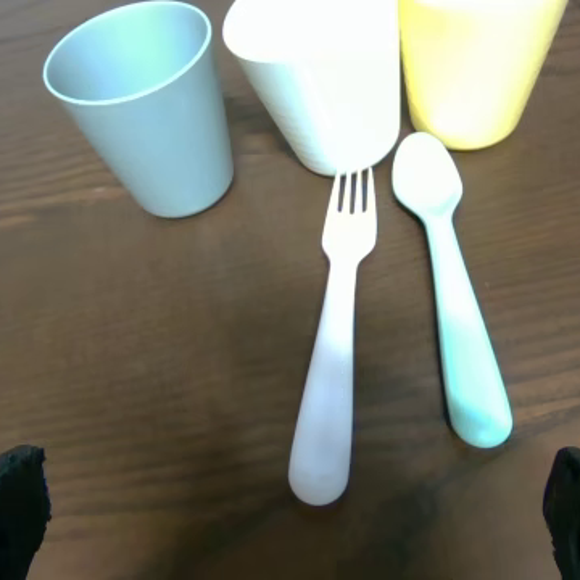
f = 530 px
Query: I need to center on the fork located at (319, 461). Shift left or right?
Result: right
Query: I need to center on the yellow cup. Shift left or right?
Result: right
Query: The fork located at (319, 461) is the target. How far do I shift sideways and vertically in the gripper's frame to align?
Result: right 0.012 m, down 0.065 m
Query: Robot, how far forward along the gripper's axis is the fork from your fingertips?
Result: about 0.071 m
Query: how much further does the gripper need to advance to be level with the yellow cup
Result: about 0.171 m
